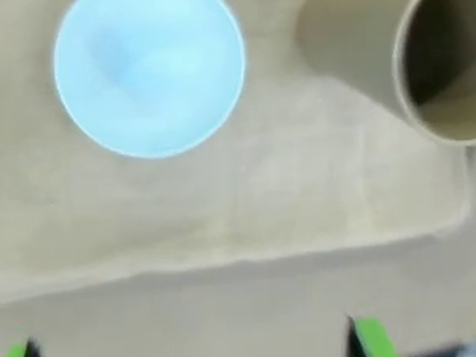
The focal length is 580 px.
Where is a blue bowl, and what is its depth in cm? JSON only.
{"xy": [148, 59], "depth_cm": 36.4}
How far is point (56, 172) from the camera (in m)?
0.401
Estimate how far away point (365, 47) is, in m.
0.268
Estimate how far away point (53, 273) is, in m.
0.410
